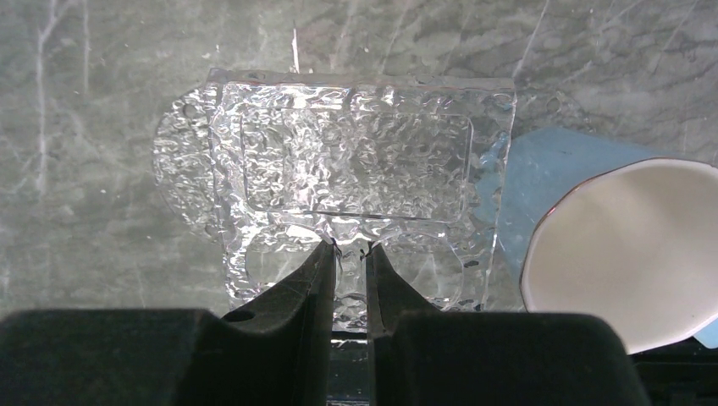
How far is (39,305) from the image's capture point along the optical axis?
11.85 inches

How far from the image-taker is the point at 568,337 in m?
0.032

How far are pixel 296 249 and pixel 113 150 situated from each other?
0.189 meters

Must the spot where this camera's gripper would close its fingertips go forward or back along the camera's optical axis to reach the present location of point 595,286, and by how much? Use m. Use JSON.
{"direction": "forward", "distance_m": 0.020}

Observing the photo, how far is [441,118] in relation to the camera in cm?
12.5

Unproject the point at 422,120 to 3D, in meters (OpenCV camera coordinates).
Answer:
(0.019, -0.028, 0.126)

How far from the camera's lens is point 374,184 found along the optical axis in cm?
13.6

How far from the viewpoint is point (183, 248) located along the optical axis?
274mm

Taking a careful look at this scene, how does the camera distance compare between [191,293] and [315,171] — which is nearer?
[315,171]

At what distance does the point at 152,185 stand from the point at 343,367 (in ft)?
0.667

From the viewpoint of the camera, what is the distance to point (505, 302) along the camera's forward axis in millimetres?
275

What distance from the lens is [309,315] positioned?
0.080 metres

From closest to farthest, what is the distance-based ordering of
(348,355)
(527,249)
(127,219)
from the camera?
(527,249) < (127,219) < (348,355)

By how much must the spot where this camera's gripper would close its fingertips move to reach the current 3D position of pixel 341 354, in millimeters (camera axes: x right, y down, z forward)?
(-14, 106, 149)

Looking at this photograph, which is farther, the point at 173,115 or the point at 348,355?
the point at 348,355

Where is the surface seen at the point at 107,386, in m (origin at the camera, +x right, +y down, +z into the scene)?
(-0.021, 0.015, 0.030)

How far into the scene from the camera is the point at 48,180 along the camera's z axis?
10.31 inches

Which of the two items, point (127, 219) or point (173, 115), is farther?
point (127, 219)

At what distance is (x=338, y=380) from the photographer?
30.6 cm

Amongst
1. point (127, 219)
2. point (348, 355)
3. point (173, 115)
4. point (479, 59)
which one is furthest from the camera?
point (348, 355)

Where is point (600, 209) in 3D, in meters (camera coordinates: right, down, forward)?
(0.136, 0.005, 0.211)

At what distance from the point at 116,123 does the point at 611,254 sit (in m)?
0.308

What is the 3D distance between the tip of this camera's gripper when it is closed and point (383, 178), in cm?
3.3

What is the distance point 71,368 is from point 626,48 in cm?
27.5

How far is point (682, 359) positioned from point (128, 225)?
42.9cm

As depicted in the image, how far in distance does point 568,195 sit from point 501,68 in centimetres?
12.4

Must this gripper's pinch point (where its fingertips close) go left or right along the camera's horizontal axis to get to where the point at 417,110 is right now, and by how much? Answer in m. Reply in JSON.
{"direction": "right", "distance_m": 0.024}
